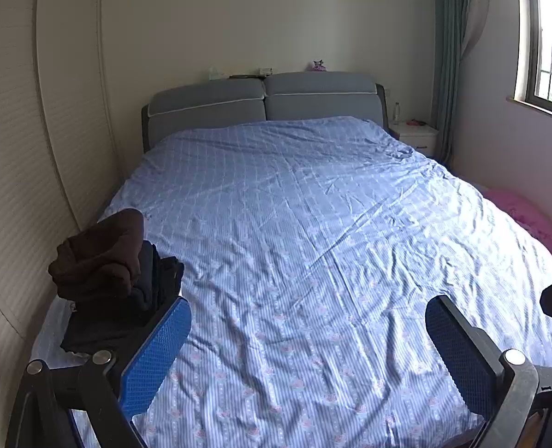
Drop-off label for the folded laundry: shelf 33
Determine whether the blue bed at pixel x=311, y=255 is positioned farther from the camera than the grey headboard at pixel x=265, y=98. nope
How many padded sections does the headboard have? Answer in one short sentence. The headboard has two padded sections.
Is the camera more than 86 centimetres away from point x=220, y=393? nope
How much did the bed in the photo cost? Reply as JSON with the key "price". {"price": "can't tell from the photo"}
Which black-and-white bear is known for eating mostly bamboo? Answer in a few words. The giant panda
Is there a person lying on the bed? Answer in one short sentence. No, nobody is lying on the bed.
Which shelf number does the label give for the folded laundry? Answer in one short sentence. The label gives shelf 33.
In this picture, how far from the camera is point x=149, y=222? 98.4 centimetres
